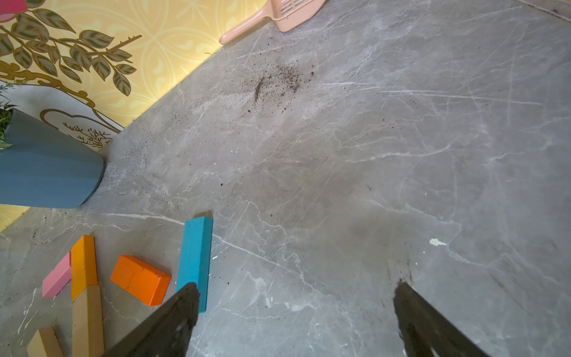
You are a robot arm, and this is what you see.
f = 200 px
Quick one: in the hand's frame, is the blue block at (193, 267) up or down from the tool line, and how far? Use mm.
It's 83 millimetres down in the gripper's frame.
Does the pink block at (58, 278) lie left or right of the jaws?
Left, no doubt.
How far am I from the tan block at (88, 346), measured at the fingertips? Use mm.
Roughly 301 millimetres.
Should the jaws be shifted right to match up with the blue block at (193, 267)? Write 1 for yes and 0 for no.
0
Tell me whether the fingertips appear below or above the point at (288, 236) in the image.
In the image, the fingertips are below the point at (288, 236).
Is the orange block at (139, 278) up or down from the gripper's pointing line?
Move the gripper down.
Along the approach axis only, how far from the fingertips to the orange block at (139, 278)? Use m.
Roughly 0.100 metres ahead of the tips.
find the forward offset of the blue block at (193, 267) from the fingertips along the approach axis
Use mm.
Approx. 87 millimetres.
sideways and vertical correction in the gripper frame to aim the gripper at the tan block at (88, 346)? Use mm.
The sideways and vertical offset from the gripper's axis to the tan block at (88, 346) is 237 millimetres to the left and 175 millimetres down.
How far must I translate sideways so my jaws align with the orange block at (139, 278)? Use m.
It comes to 0.183 metres to the left.
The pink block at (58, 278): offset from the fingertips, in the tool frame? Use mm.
It's 352 millimetres to the left, 168 millimetres down and 142 millimetres forward.
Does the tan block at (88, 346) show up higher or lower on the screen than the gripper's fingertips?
In the image, the tan block at (88, 346) appears lower than the gripper's fingertips.
